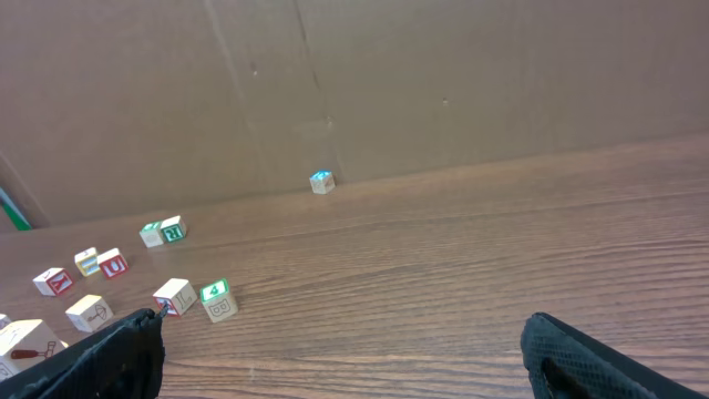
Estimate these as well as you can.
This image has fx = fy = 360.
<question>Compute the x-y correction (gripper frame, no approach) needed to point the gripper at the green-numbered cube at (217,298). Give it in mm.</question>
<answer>left 144 mm, down 185 mm</answer>
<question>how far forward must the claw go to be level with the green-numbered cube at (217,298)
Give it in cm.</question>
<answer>23.0 cm</answer>
